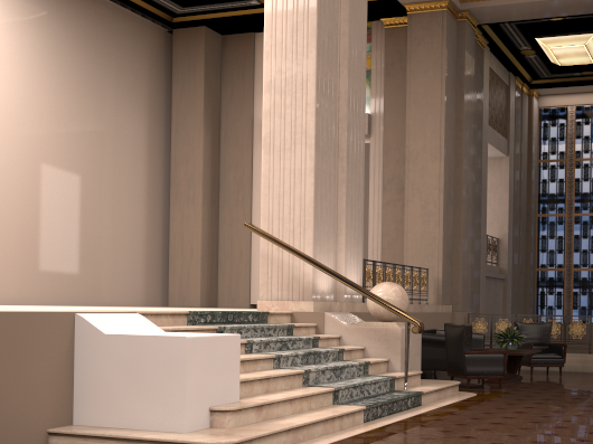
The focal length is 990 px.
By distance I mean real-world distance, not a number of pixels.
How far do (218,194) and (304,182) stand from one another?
26.0 ft

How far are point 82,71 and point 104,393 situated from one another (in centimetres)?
1106

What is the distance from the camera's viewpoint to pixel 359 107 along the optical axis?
1324 centimetres

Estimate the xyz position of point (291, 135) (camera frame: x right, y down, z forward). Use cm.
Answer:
(-6, -102, 1195)

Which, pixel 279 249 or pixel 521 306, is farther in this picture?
pixel 521 306

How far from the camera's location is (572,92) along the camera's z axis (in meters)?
24.2

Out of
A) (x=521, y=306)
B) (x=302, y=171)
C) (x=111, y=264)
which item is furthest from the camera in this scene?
(x=521, y=306)

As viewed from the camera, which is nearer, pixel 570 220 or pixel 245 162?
pixel 245 162

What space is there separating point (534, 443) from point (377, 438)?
1215mm

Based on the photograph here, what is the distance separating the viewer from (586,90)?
78.4 feet

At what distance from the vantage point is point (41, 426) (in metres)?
6.74

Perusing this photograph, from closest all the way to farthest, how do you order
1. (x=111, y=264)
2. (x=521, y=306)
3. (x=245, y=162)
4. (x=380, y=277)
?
(x=380, y=277) → (x=111, y=264) → (x=245, y=162) → (x=521, y=306)

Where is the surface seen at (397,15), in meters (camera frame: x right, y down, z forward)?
(1.84, -3.74, 18.23)

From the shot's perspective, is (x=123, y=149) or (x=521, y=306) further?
(x=521, y=306)

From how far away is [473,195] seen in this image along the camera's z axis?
1888 centimetres

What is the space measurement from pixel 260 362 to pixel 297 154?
12.2ft

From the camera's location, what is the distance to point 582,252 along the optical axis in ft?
78.2

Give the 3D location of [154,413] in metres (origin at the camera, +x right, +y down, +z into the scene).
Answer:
(-0.98, 1.33, 6.79)

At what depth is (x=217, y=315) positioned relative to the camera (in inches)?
394

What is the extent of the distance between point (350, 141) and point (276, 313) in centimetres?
278

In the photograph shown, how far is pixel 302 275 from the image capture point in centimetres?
1172

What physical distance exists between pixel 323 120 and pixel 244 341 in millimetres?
3838

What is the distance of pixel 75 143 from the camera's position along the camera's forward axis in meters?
16.9
